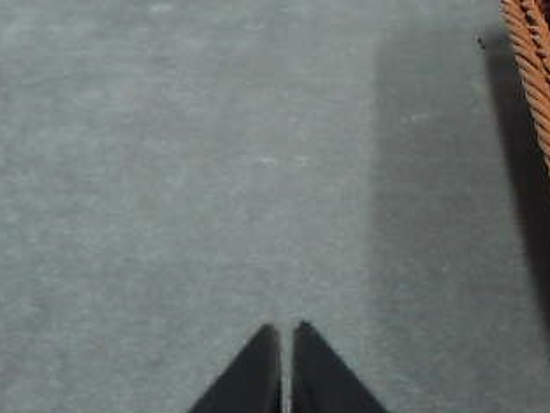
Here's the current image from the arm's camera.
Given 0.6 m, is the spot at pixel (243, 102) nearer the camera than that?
Yes.
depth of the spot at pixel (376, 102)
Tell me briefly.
Approximately 0.411 m.
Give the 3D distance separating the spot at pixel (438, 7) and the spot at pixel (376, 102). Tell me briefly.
Around 0.133 m, point to point.
